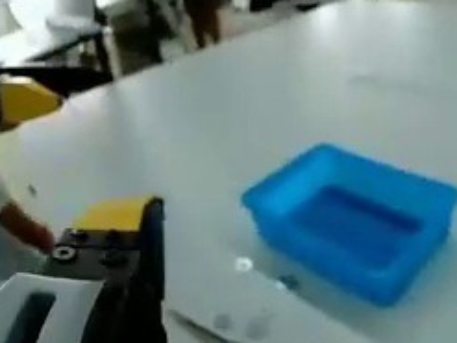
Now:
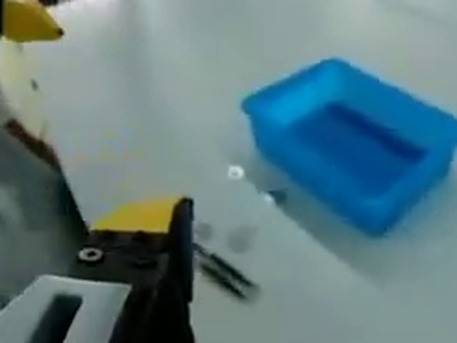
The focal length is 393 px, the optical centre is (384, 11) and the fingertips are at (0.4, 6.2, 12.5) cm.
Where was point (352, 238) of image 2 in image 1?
[364, 311]
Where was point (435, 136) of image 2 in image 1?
[430, 205]
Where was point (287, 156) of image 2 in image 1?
[291, 243]
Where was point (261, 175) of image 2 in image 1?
[269, 263]
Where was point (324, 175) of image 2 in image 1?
[329, 256]
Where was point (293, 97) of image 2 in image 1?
[289, 185]
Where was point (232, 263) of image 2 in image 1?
out of view
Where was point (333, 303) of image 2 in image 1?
out of view
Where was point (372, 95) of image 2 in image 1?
[364, 175]
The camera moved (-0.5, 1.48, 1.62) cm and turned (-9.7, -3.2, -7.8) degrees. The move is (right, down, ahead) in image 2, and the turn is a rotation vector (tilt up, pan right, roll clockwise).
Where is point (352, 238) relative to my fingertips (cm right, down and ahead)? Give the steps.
In image 1: (364, 311)
Lens distortion: too large to triangulate
Depth by eye: about 26.7 cm
Right of the camera: about -2.4 cm
Down from the camera: about 17.4 cm
Offset = (right, down, depth) - fingertips = (-2.4, 17.4, 26.7) - (0.4, 6.2, 12.5) = (-2.8, 11.2, 14.2) cm
Between the fingers? no
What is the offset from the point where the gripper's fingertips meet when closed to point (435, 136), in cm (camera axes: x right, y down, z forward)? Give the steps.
In image 1: (430, 205)
Lens distortion: too large to triangulate
Depth by eye: about 34.3 cm
Right of the camera: about 4.7 cm
Down from the camera: about 11.3 cm
Offset = (right, down, depth) - fingertips = (4.7, 11.3, 34.3) - (0.4, 6.2, 12.5) = (4.3, 5.1, 21.8) cm
Between the fingers? no
